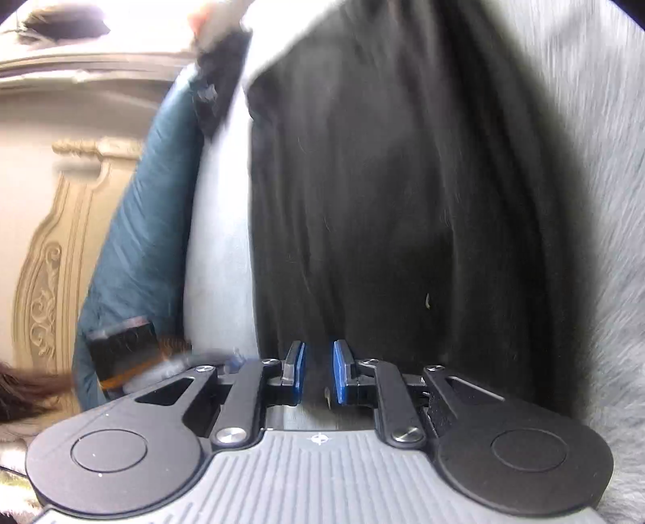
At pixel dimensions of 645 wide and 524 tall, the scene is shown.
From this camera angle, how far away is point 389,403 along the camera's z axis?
0.233ft

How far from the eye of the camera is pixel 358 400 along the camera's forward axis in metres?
0.09

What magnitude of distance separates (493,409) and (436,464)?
0.082ft

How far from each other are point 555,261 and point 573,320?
26mm

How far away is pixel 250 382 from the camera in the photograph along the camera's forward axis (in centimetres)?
8.0

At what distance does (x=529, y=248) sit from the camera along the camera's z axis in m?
0.11

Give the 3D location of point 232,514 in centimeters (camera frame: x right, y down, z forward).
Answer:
(-1.4, 3.9, 3.7)

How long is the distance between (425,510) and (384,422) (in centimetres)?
2.6

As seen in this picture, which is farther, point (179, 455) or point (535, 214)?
point (535, 214)

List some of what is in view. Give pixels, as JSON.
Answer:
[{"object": "carved cream headboard", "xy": [53, 258]}, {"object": "teal pillow", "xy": [141, 226]}]

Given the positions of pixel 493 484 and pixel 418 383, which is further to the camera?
pixel 418 383

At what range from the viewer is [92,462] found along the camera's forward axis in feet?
0.13

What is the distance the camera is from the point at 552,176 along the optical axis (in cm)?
9.4

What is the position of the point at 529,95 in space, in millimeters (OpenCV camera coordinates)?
(100, -86, 97)

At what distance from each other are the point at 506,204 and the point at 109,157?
1527mm

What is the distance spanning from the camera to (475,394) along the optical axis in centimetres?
7.4

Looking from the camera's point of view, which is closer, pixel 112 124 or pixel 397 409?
pixel 397 409

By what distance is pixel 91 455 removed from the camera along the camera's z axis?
0.135 feet
